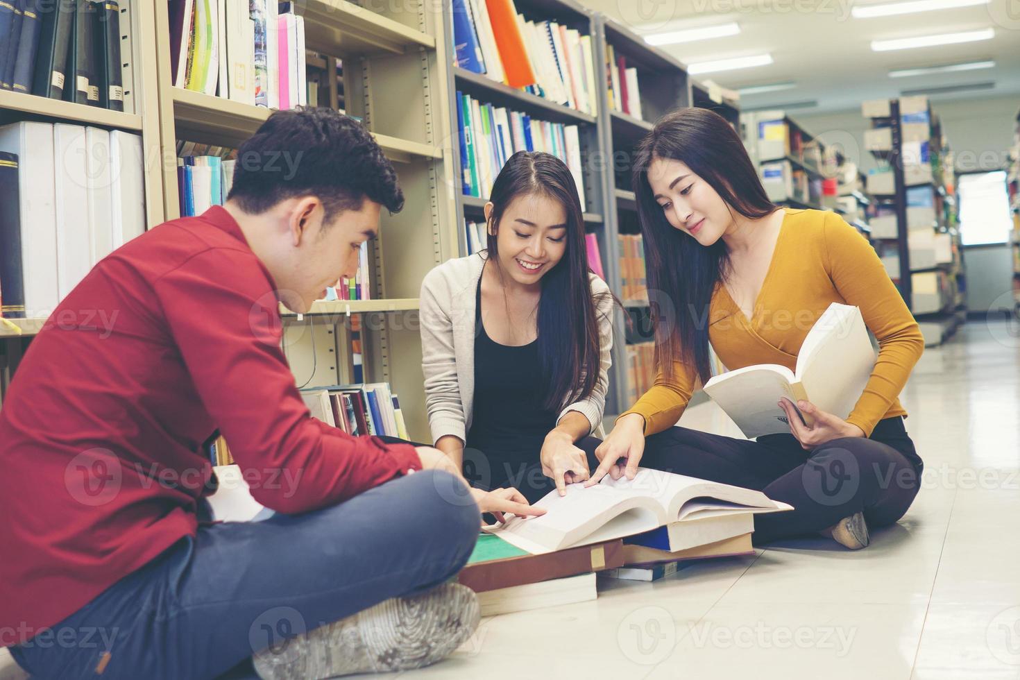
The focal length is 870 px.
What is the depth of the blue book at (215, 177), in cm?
172.6
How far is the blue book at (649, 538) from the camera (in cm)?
137.2
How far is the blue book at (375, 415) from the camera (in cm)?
208.8
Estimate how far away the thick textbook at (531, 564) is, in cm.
129.3
